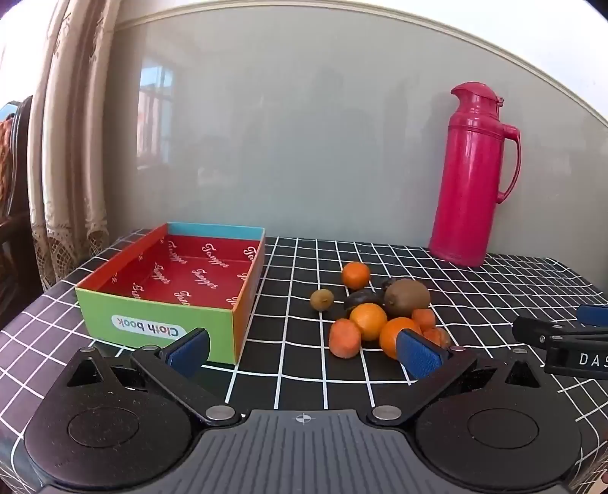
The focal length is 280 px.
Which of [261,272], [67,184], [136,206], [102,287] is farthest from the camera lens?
[136,206]

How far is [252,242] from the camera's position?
434 millimetres

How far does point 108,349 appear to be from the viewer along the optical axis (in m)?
0.22

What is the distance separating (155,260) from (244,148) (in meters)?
0.31

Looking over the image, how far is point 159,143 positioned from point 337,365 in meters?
0.60

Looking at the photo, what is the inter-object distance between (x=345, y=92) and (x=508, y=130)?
1.164 ft

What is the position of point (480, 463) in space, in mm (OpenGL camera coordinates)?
(36, -41, -38)

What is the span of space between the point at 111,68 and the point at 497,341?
0.96m

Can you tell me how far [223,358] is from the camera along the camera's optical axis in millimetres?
231

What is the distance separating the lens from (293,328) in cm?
30.1

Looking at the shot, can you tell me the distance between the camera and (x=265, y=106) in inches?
20.83

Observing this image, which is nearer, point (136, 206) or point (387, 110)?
point (387, 110)

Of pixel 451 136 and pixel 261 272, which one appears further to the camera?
pixel 451 136

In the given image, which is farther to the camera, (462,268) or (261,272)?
(462,268)

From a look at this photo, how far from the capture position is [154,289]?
1.109 ft

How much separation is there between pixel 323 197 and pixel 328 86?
247 mm

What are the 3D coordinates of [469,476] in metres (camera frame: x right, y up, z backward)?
(0.031, -0.041, -0.035)

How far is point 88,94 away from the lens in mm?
408

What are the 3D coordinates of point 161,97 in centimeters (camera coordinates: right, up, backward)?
(-32.6, 37.8, -51.0)

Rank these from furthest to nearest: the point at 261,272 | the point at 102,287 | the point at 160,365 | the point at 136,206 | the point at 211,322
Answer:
the point at 136,206, the point at 261,272, the point at 102,287, the point at 211,322, the point at 160,365

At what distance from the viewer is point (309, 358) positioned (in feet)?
0.84

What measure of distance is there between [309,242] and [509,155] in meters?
0.56

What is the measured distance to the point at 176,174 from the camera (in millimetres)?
579
